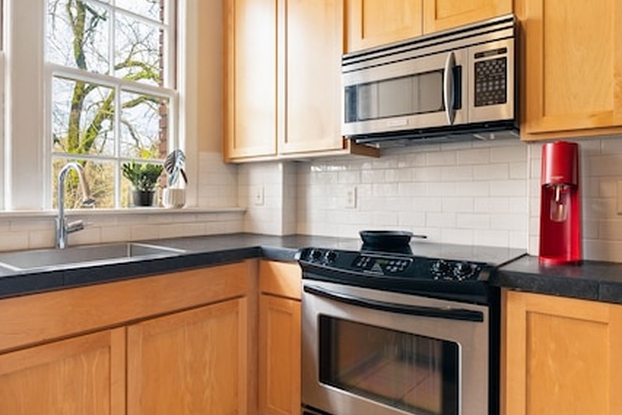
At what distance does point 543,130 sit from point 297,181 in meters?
1.44

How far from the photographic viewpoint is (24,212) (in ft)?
6.38

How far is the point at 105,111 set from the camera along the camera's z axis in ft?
7.78

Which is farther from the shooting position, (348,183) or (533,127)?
(348,183)

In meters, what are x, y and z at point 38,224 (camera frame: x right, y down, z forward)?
(-1.21, 0.07, 2.01)

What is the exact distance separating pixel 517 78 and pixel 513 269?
2.39 feet

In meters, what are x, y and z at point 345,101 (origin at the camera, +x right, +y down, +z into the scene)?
(0.16, -0.50, 2.13)

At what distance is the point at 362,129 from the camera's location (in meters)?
2.06

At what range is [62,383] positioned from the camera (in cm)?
149

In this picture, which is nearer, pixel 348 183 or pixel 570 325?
pixel 570 325

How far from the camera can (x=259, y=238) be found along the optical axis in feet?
8.30

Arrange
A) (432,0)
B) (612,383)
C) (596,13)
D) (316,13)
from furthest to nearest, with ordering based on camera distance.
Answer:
(316,13), (432,0), (596,13), (612,383)

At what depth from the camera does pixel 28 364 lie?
4.61 ft

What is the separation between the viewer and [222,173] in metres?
2.84

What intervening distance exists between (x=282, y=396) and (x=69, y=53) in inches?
76.7

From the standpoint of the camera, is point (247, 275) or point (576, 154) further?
point (247, 275)

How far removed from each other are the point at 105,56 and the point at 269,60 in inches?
33.8

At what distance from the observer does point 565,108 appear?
5.39 ft

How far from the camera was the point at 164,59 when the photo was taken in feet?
8.67

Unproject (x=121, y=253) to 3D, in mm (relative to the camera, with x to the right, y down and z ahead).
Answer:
(-922, 224, 2216)

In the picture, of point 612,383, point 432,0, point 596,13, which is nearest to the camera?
point 612,383

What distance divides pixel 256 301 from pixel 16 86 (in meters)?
1.44

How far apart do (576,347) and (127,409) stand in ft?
5.03
